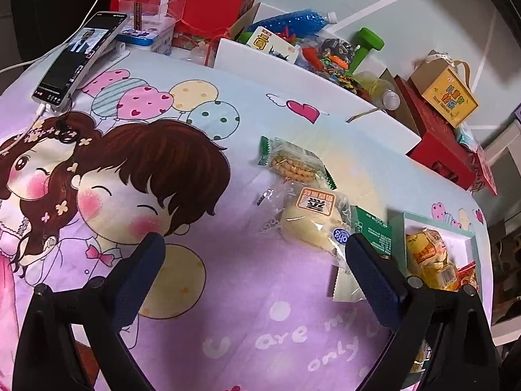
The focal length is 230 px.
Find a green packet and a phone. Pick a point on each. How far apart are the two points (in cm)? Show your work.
Green packet: pixel (296, 163), depth ~ 21.4 cm
Phone: pixel (98, 29), depth ~ 20.6 cm
Gap across the image ~ 31.2 cm
Depth gap = 21.4 - 20.6 = 0.8 cm
Distance = sqrt(gap across the image**2 + depth gap**2) = sqrt(31.2**2 + 0.8**2) = 31.2 cm
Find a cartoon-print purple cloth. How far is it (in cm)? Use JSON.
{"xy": [155, 147], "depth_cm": 20.8}
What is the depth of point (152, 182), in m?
0.188
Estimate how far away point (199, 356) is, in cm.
12.8
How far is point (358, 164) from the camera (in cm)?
29.7
